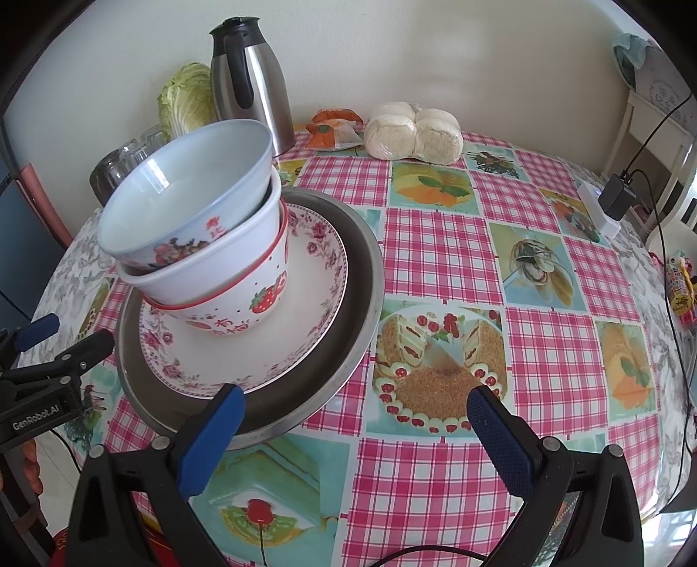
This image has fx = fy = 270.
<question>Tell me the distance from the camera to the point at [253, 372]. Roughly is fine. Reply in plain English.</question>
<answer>I'd say 0.17 m.</answer>
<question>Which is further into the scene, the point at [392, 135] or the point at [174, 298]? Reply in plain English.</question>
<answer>the point at [392, 135]</answer>
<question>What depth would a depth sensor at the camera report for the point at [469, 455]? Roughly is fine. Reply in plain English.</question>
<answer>It's 0.17 m away.</answer>
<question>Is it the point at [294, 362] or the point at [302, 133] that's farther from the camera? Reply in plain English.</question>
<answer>The point at [302, 133], it's more distant.</answer>
